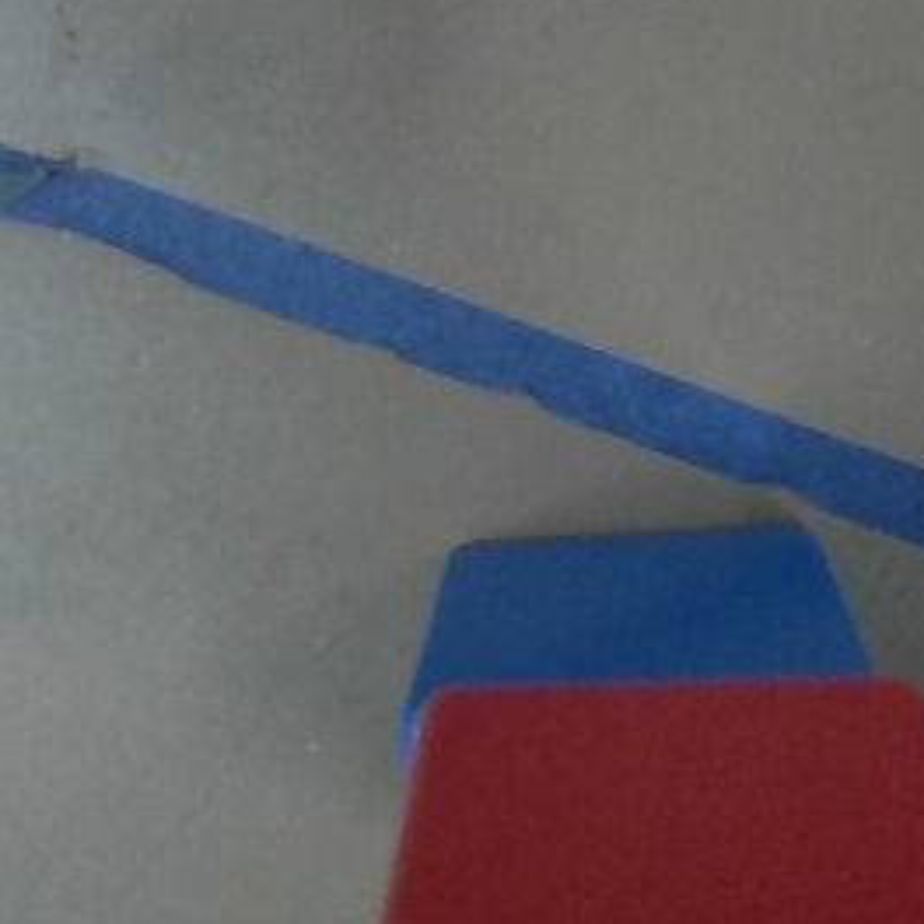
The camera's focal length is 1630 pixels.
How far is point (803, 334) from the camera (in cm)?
20.3
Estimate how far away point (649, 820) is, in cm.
13.1
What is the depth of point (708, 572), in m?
0.20
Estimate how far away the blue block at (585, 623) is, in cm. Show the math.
Physical size ≈ 4.9 cm
Edges: (425, 652), (832, 580)
Size in pixels = √((832 - 425)² + (652 - 580)²) = 413 px
Distance = focal length × physical size / size in pixels = 1630 × 4.9 / 413 = 19.3 cm
